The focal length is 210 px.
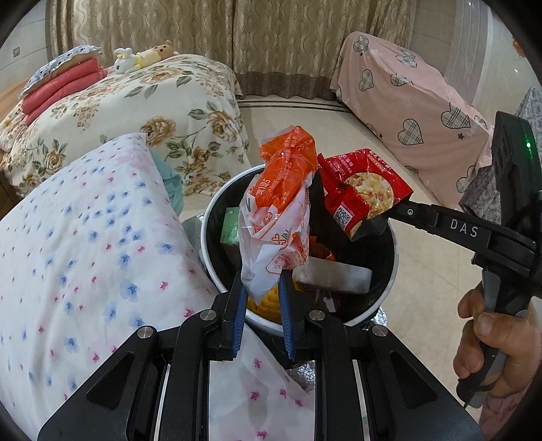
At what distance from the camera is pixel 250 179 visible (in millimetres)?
243

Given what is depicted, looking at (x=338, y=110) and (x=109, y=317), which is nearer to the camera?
(x=109, y=317)

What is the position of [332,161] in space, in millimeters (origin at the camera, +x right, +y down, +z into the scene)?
(63, -55, 172)

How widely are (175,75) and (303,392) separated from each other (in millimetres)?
906

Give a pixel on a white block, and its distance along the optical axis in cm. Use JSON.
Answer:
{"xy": [334, 276], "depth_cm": 19.1}

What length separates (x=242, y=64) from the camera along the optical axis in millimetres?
1408

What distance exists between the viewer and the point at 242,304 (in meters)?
0.09

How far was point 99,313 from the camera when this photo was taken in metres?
0.11

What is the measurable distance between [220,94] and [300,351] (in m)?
0.82

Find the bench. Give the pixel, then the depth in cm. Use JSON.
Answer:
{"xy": [85, 244], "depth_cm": 14.7}

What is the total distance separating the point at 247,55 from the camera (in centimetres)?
135.9

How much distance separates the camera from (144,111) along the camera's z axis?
23.95 inches

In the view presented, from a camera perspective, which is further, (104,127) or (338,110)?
(338,110)

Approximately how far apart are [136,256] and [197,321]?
102mm

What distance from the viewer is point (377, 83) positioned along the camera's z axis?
3.629 feet

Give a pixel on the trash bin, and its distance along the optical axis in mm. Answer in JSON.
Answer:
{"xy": [208, 258], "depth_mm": 170}

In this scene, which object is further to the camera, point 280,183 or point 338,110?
point 338,110

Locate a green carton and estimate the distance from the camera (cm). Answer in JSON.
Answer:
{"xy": [230, 227], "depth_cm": 22.3}

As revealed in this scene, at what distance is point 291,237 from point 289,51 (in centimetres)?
197.9

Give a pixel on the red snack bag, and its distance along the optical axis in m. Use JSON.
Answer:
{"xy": [364, 190], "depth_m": 0.152}

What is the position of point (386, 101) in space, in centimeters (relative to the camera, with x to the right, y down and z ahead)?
(87.9, -85.5, 109.4)

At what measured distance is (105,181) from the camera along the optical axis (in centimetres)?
19.7

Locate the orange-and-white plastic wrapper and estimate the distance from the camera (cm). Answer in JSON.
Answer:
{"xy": [279, 204], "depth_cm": 11.0}
